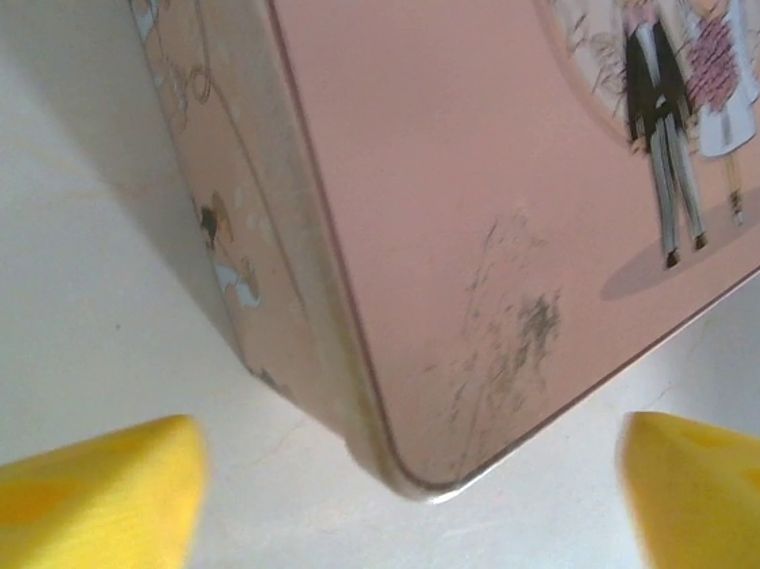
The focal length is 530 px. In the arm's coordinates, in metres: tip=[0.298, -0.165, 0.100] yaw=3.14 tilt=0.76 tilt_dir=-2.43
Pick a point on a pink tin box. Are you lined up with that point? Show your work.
Pink tin box: at (487, 149)
Spot straight below the gripper: (394, 433)
Offset right in the image ≈ 0.023 m
Offset up in the image ≈ 0.054 m
Image right, in the arm's axes = (cos(yaw), sin(yaw)) = (cos(3.14), sin(3.14)) = (-1.000, 0.002)
Image up, in the arm's axes = (-sin(yaw), cos(yaw)) = (-0.002, -1.000)
Move = offset right × image right + offset up × image up = 0.023 × (-1.000, 0.002) + 0.054 × (-0.002, -1.000) = (-0.023, -0.054) m
New position = tip + move = (0.298, -0.165) + (-0.023, -0.054) = (0.275, -0.219) m
Length of the move = √((-0.023)² + (-0.054)²) = 0.059 m
Lined up (within 0.02 m)? 0.059 ≥ 0.02, so no
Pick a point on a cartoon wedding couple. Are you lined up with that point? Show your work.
Cartoon wedding couple: at (667, 104)
Spot straight below the gripper: (394, 433)
Offset right in the image ≈ 0.086 m
Offset up in the image ≈ 0.072 m
Image right, in the arm's axes = (cos(yaw), sin(yaw)) = (cos(3.14), sin(3.14)) = (-1.000, 0.002)
Image up, in the arm's axes = (-sin(yaw), cos(yaw)) = (-0.002, -1.000)
Move = offset right × image right + offset up × image up = 0.086 × (-1.000, 0.002) + 0.072 × (-0.002, -1.000) = (-0.086, -0.072) m
New position = tip + move = (0.298, -0.165) + (-0.086, -0.072) = (0.212, -0.237) m
Length of the move = √((-0.086)² + (-0.072)²) = 0.112 m
Lined up (within 0.02 m)? 0.112 ≥ 0.02, so no
